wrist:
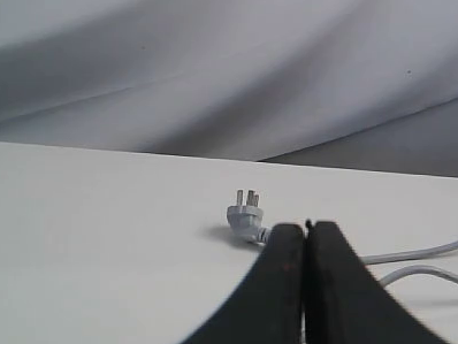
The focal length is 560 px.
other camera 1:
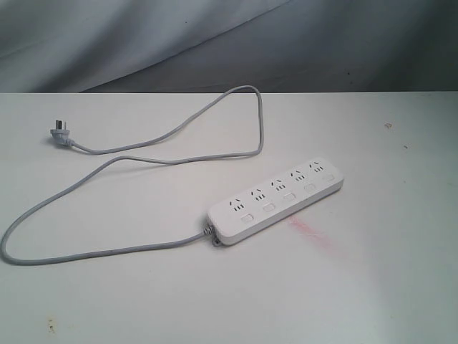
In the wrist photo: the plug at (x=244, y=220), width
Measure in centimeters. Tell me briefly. Maybe 3.4 cm.
